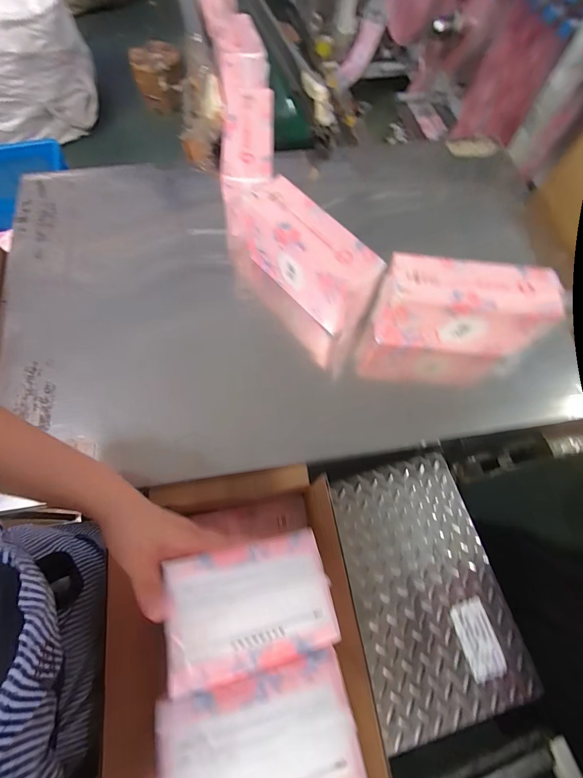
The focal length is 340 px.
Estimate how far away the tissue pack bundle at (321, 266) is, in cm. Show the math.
Edge pixels: (245, 197), (366, 307)
Physical size ≈ 28.9 cm
Apparent size = √((366 - 245)² + (307 - 197)²) = 164 px
Depth = focal length · physical size / apparent size = 340 · 28.9 / 164 = 59.9 cm
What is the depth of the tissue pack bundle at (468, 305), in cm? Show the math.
Edge pixels: (378, 298), (564, 317)
Physical size ≈ 31.1 cm
Apparent size = √((564 - 378)² + (317 - 298)²) = 187 px
Depth = focal length · physical size / apparent size = 340 · 31.1 / 187 = 56.5 cm
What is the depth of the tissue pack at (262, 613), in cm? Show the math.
Edge pixels: (164, 633), (330, 594)
Physical size ≈ 13.6 cm
Apparent size = √((330 - 164)² + (633 - 594)²) = 171 px
Depth = focal length · physical size / apparent size = 340 · 13.6 / 171 = 27.0 cm
